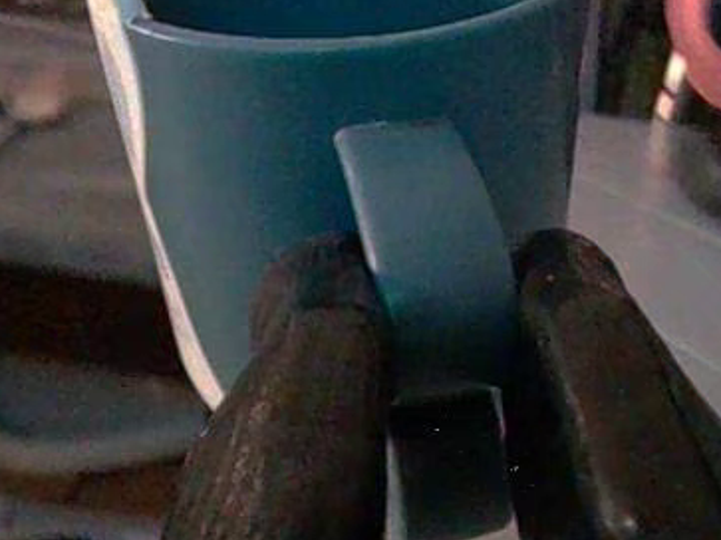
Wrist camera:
How much distance separates the camera from the spot at [467, 263]? Measure in centimetres. Return JSON.
Answer: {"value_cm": 8.0}
is the spot at [551, 302] closer than 5cm to the camera
Return JSON.
Answer: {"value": false}
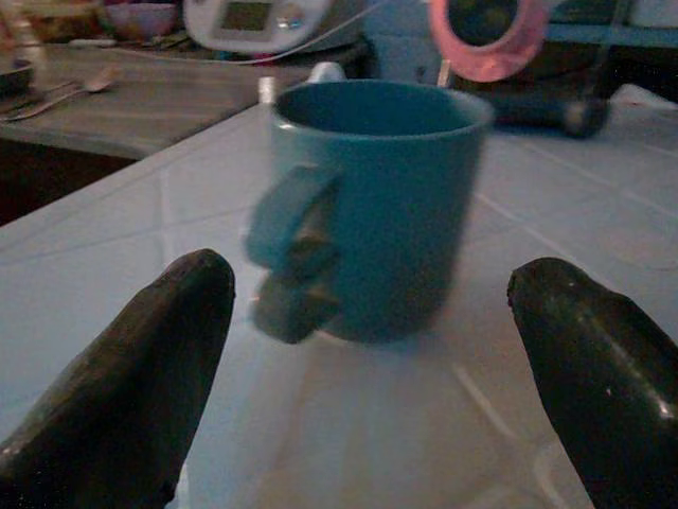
How much distance separates the camera from the spot at [549, 405]? Measure in centimetres. Return JSON.
Answer: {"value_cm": 8.4}
is the spot at [241, 136] closer than 70cm to the camera
Return JSON.
Answer: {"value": true}
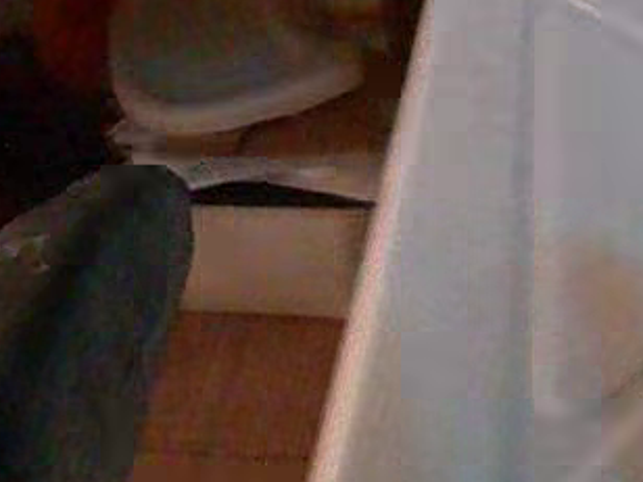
How much distance separates the camera from the spot at [416, 307]? Measure in centimetres. Return JSON.
Answer: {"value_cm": 14.7}
is the spot at [245, 218] closer than 40cm to the camera
Return JSON.
Answer: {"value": false}
